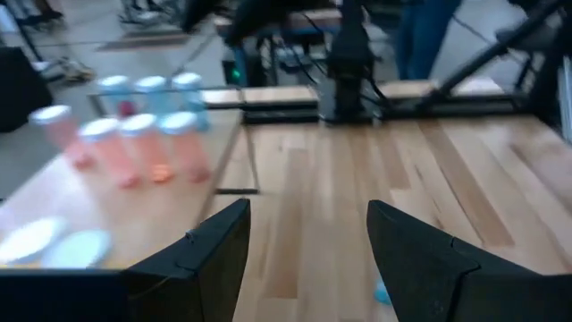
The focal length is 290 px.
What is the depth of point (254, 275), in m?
0.35
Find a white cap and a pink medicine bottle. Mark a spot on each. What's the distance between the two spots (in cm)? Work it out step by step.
White cap: at (102, 128), depth ≈ 24.1 cm
Pink medicine bottle: at (177, 125), depth ≈ 23.6 cm
Offset across the image ≈ 6.6 cm
Depth offset = 24.1 − 23.6 = 0.5 cm
Total distance = √(offset across the image² + depth offset²) = √(6.6² + 0.5²) = 6.6 cm
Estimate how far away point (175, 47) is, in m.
3.92
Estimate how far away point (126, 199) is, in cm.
25.7
